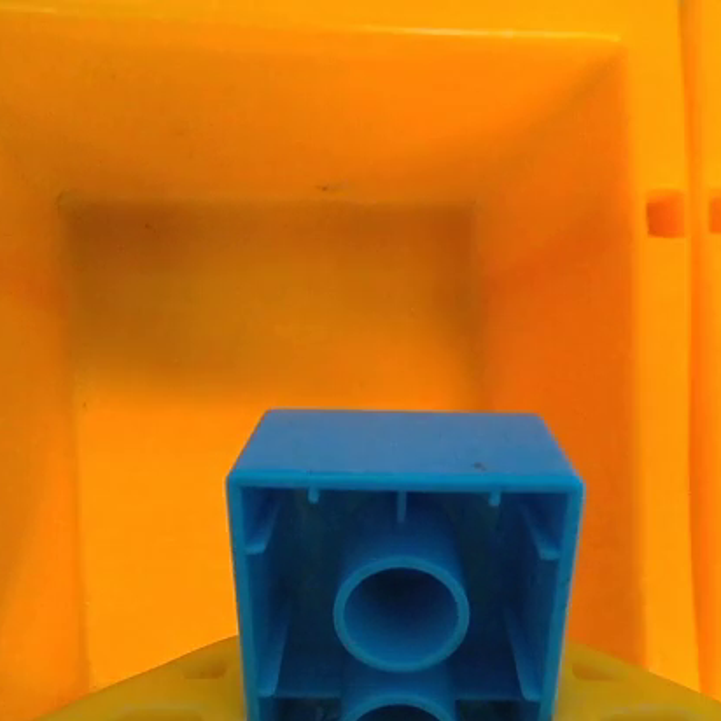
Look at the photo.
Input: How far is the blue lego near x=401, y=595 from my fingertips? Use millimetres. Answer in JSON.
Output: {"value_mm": 27}
